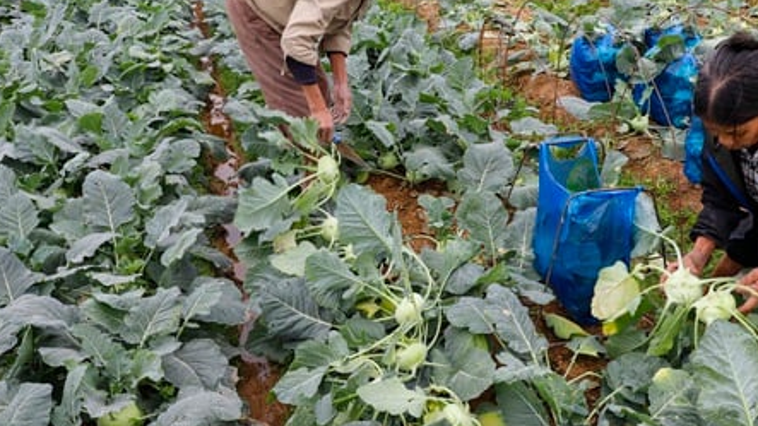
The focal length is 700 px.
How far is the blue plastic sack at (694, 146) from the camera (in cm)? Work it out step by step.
Opposite edges: (695, 116), (692, 184)
Real span ≈ 35.9 cm
Apparent span = √((695 − 692)² + (184 − 116)²) = 68 px
Depth = focal length × real span / apparent span = 700 × 35.9 / 68 = 369.6 cm
